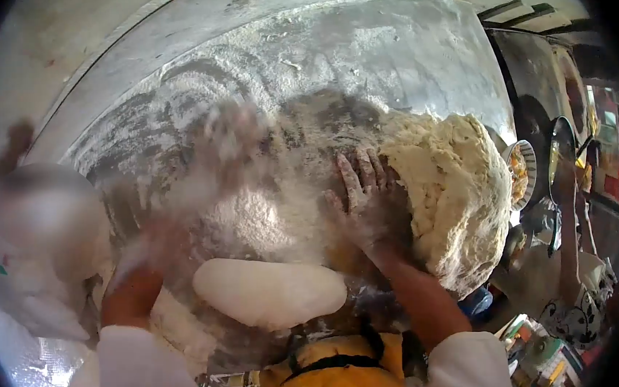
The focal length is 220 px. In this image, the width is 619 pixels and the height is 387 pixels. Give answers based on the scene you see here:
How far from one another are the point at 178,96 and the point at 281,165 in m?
0.23

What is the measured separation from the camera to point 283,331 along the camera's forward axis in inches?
18.50

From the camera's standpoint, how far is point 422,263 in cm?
34.8

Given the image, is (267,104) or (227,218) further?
(227,218)

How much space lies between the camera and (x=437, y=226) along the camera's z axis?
0.976 feet

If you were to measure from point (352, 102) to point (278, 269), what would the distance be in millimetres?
328

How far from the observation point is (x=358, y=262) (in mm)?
423

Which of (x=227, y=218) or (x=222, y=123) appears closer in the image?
(x=222, y=123)

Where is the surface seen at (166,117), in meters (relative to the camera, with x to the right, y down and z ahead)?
(-0.259, -0.141, 0.330)

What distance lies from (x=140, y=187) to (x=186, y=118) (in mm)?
173

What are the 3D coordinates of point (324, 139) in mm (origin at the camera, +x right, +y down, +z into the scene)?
(25, -89, 367)

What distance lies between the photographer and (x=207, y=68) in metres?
0.32

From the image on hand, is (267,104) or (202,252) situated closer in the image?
(267,104)

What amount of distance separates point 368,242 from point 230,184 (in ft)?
0.81

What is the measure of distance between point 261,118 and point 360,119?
0.549 feet

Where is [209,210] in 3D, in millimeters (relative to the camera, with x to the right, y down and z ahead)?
(-181, 31, 379)

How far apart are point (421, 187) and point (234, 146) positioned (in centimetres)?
29.1

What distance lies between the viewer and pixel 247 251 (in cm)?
40.6

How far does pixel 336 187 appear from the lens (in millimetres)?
387

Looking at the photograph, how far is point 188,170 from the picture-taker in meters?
0.35

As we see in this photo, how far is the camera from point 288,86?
13.38 inches
